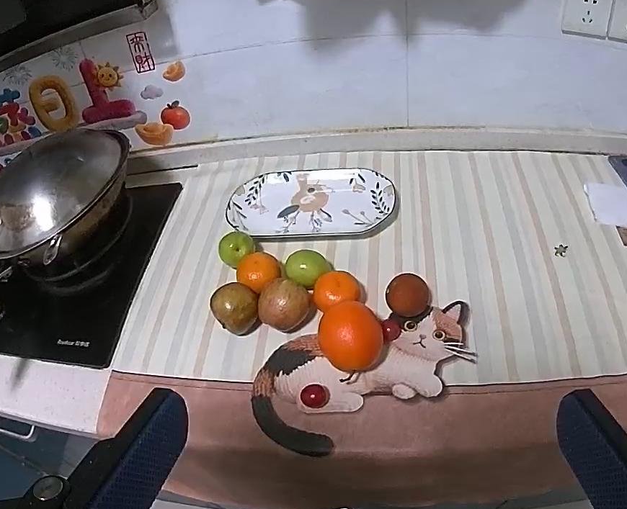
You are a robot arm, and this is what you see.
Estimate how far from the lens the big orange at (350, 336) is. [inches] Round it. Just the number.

19

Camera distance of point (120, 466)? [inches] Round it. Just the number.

3

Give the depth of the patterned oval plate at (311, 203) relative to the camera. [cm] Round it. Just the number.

74

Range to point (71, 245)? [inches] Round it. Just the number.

24

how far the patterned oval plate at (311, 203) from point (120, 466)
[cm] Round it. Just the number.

67

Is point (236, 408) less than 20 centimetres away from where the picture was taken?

No.

